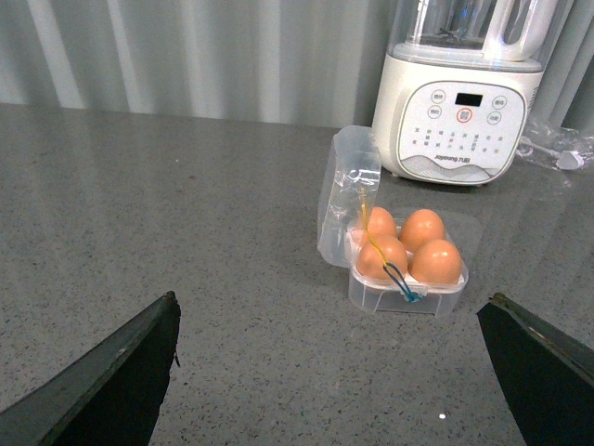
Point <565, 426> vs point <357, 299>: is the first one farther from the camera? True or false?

false

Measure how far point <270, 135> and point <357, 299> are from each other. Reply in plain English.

Close to 46.4cm.

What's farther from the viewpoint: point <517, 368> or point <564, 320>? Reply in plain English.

Point <564, 320> is further away.

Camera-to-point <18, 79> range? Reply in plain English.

About 75.7cm from the camera.

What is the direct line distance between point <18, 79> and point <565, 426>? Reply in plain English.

Close to 99.0cm.

